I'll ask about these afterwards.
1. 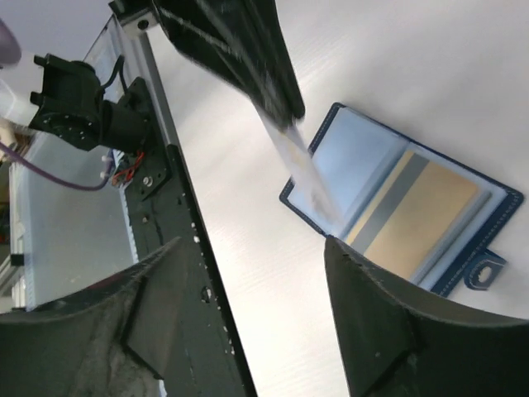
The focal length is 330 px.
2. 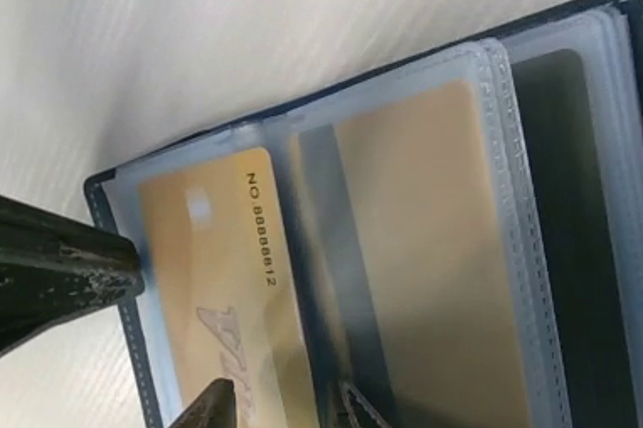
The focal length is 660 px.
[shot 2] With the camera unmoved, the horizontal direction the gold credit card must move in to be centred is right.
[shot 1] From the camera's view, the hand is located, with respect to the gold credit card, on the left.
